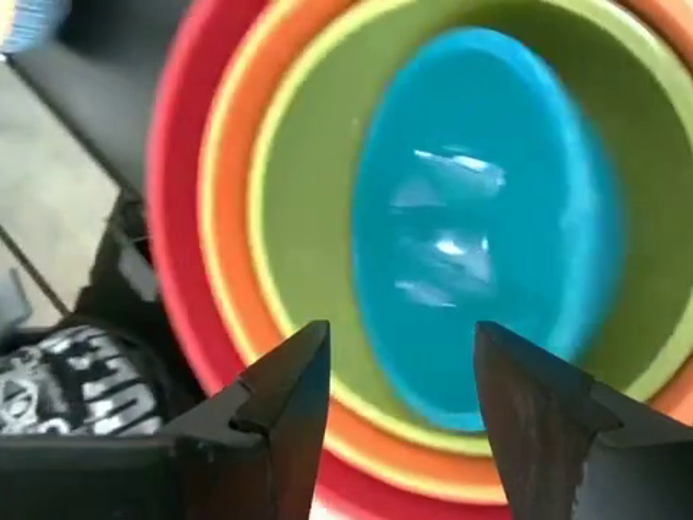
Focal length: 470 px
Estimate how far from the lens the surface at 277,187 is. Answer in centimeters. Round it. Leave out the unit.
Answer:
21
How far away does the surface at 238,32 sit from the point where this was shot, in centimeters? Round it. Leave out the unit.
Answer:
21
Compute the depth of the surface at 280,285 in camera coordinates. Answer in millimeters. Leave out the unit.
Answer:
214
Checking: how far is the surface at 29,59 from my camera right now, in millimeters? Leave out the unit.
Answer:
453
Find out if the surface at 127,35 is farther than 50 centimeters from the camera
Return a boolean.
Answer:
false
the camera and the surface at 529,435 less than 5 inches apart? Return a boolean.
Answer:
true
